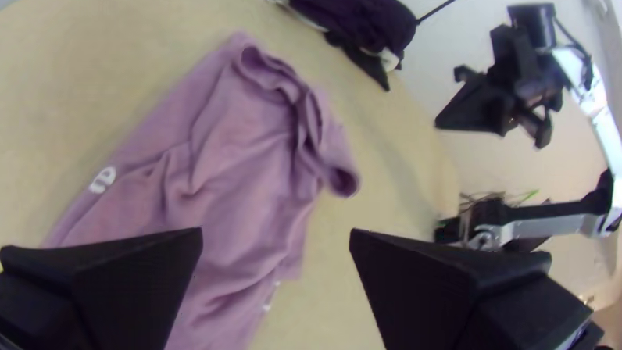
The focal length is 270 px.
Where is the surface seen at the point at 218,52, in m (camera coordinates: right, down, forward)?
(-0.092, -0.126, 0.245)

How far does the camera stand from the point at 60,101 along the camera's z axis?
5.23 inches

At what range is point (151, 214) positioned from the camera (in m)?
0.161

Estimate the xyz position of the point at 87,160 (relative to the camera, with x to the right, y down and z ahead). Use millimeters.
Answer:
(-158, -9, 143)

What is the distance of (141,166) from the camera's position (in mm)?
168

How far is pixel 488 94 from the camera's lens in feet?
0.772

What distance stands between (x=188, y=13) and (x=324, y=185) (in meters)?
0.246

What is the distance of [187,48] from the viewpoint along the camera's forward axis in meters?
0.224

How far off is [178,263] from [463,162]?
179.3 cm

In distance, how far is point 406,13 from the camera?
0.436 m

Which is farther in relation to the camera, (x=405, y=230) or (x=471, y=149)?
(x=471, y=149)

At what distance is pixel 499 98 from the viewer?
8.98 inches

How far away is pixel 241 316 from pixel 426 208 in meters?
0.384

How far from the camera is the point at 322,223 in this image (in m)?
0.280

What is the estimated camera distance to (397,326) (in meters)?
0.075

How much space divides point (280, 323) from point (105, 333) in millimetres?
199

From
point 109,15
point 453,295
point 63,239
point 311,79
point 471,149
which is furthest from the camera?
point 471,149

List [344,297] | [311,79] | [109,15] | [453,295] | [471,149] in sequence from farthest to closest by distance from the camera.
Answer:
1. [471,149]
2. [311,79]
3. [344,297]
4. [109,15]
5. [453,295]

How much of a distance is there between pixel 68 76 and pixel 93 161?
3.17 inches

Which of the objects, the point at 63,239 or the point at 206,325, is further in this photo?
the point at 206,325

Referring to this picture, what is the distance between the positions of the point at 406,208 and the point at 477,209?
0.153 metres

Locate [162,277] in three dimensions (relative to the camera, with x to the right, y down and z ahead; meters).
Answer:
(-0.045, 0.033, 0.071)

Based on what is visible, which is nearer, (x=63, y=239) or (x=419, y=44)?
(x=63, y=239)
